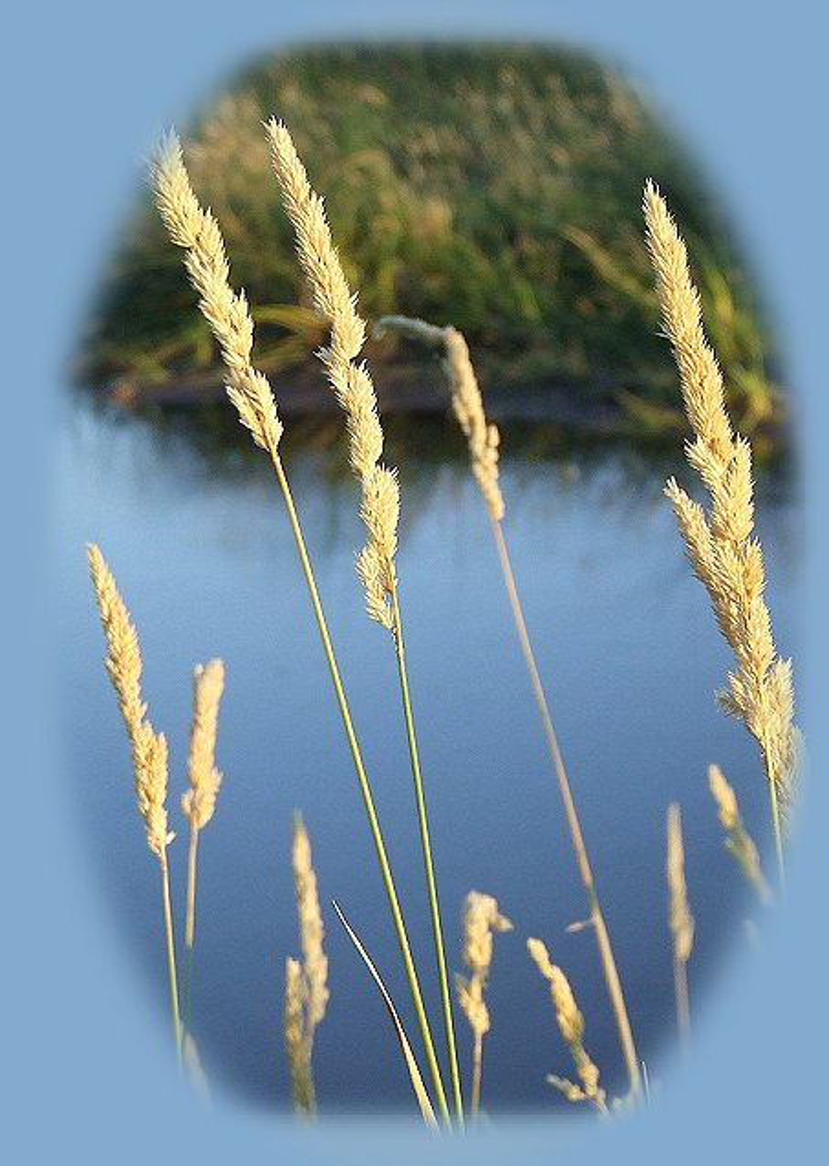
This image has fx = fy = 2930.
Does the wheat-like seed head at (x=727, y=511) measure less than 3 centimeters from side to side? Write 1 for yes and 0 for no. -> 1
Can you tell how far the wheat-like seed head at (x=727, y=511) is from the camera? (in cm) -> Around 75 centimeters.
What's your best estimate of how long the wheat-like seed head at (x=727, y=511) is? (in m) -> Around 0.17 meters.
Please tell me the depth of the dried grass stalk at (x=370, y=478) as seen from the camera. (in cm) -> Around 76 centimeters.
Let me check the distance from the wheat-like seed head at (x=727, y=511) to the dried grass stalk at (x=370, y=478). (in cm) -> Around 9 centimeters.
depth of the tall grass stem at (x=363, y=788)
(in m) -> Around 0.76 meters.
